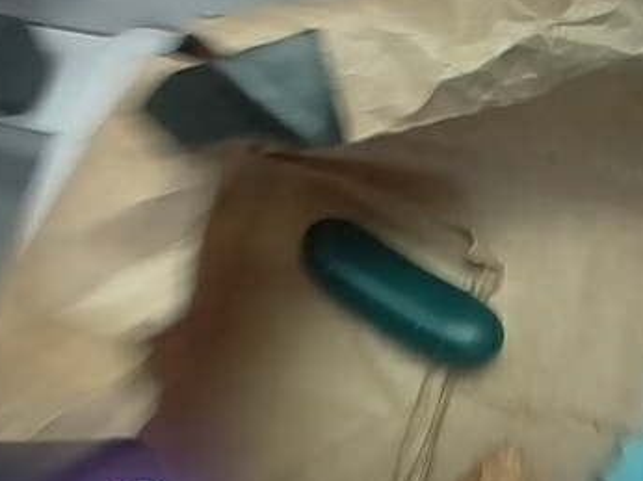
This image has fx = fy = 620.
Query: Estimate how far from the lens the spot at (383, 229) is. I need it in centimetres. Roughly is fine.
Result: 21 centimetres
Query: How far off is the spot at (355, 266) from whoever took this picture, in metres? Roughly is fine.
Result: 0.20 metres
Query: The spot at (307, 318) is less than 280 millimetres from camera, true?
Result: Yes
